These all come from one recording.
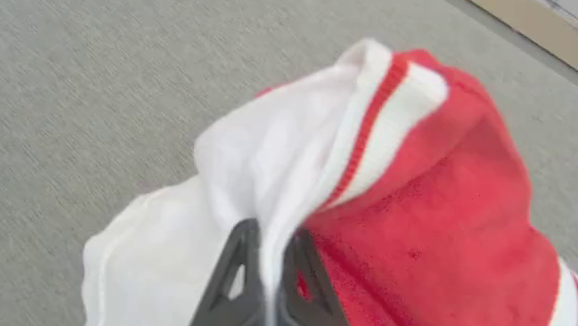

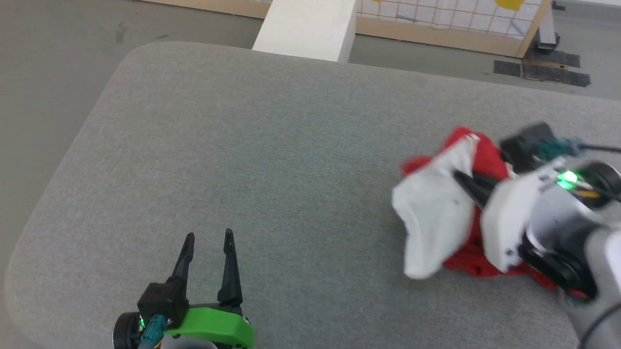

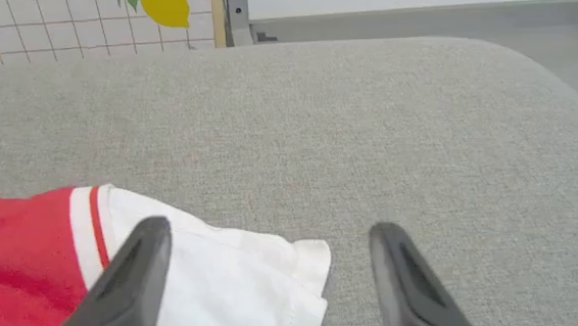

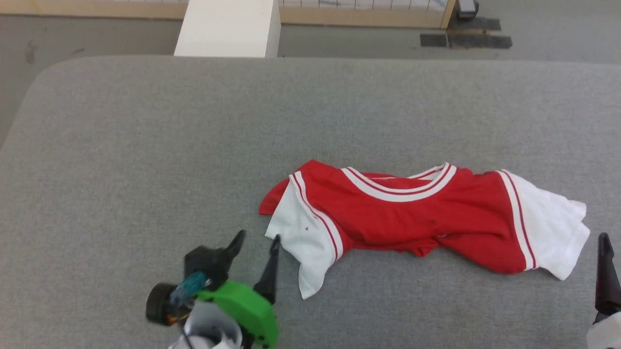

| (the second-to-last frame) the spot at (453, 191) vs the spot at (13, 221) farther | spot at (453, 191) |
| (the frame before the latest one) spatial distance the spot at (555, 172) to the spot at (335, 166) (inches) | 5.0 |
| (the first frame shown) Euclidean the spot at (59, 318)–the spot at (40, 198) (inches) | 2.7 |
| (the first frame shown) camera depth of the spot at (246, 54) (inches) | 13.0 |
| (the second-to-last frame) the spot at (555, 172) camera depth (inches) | 11.9 |
